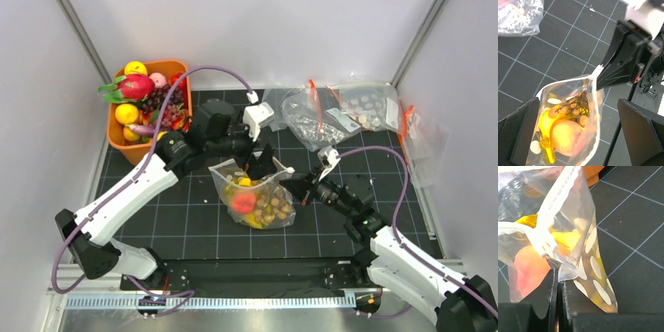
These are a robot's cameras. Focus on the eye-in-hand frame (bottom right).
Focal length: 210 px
What's the depth of pixel <620, 295> in this frame?
About 33.3 centimeters.

Pixel <565, 299> is how far from the camera?
About 8.9 centimeters.

Can you measure pixel <620, 295> to pixel <565, 299>?
About 25.8 centimeters.

Pixel <614, 183> or pixel <624, 286>: which one is farther away from the camera?
Pixel <614, 183>.

Find the depth of pixel <602, 209>.
About 45.8 centimeters.

How far would I have to move to get from pixel <624, 286> to pixel <614, 183> in a straight line?
About 26.3 centimeters.

How far off is pixel <574, 285> from whoever took this picture?
About 11.2 centimeters.

quick q: pixel <609, 281> under 56 centimeters from the cam?
Yes.

